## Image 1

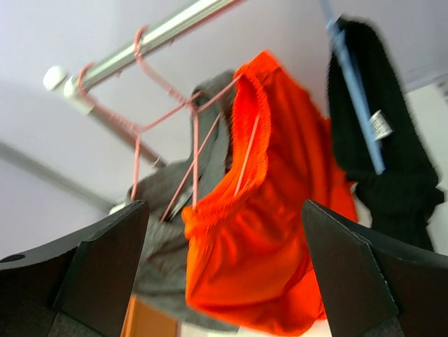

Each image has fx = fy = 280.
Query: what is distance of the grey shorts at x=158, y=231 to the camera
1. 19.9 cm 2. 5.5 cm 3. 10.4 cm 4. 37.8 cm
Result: 4
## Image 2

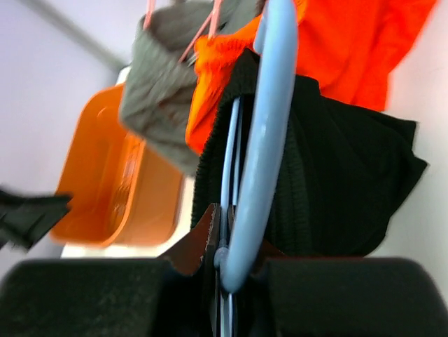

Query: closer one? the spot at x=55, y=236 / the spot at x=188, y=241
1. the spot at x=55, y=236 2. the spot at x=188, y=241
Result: 2
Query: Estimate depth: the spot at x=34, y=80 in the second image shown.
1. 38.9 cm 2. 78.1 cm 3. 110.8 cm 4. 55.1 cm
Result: 2
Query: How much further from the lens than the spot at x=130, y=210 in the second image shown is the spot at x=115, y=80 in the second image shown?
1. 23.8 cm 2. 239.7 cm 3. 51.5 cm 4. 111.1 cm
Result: 3
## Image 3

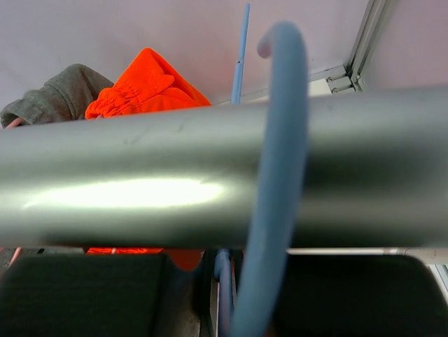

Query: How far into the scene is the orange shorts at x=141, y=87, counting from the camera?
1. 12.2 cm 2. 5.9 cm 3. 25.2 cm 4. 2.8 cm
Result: 3
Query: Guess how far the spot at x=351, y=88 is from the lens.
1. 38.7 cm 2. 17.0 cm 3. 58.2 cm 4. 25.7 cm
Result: 3
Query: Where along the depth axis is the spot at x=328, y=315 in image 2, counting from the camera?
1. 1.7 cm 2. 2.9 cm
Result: 2
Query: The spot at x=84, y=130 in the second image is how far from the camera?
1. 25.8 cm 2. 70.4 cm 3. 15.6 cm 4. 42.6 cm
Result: 2
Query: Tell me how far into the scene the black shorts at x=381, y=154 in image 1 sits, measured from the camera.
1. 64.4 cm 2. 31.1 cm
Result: 2
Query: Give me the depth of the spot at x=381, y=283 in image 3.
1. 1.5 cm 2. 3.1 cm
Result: 2
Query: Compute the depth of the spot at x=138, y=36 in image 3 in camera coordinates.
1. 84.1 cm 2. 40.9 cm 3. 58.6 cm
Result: 2
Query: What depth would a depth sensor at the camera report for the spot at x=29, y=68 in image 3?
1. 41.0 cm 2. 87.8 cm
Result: 1
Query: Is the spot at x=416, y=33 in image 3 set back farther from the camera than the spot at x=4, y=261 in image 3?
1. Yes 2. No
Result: 1
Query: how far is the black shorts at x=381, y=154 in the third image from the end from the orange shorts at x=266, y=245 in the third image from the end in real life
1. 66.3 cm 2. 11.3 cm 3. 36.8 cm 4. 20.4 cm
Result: 4
